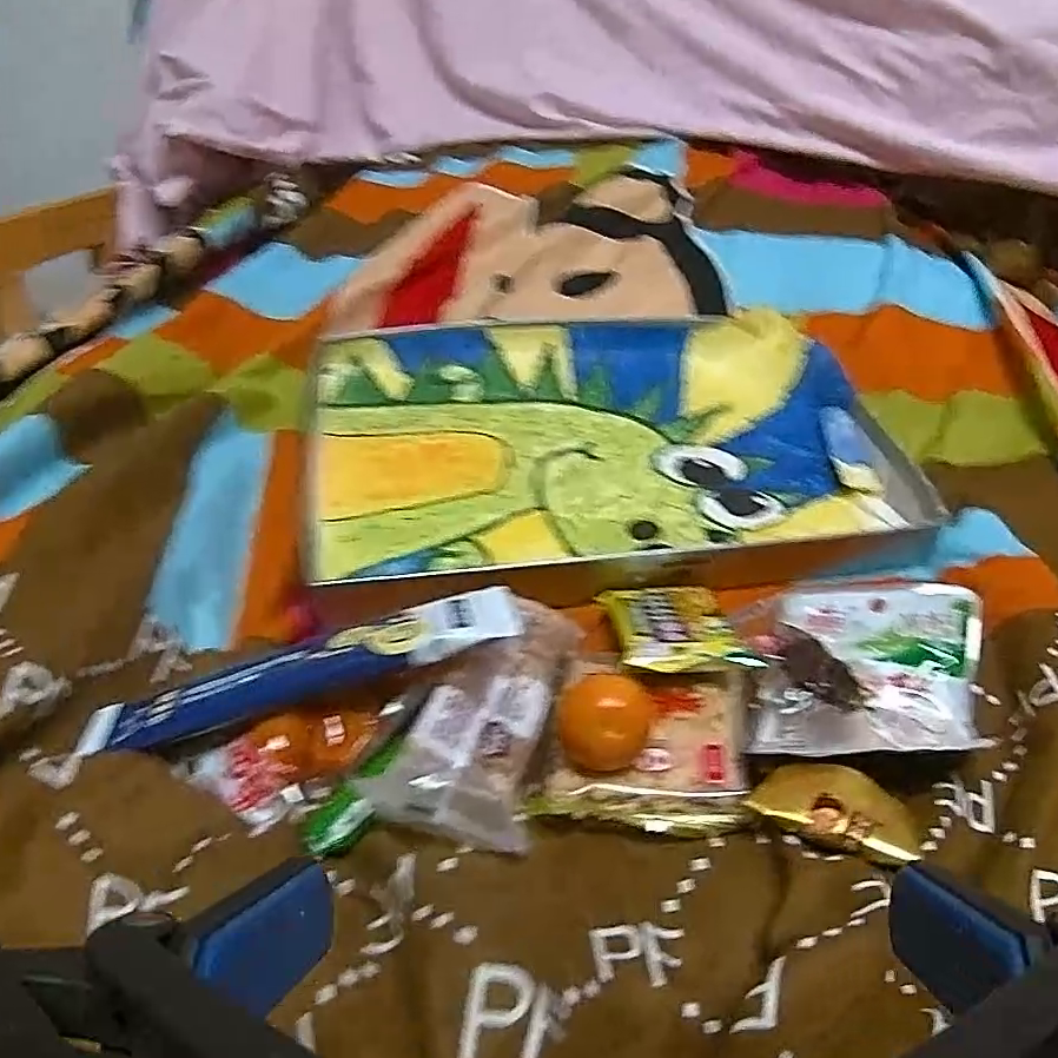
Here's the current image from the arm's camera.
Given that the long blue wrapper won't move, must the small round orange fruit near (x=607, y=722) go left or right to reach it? Left.
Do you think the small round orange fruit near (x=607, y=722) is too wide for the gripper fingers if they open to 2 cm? Yes.
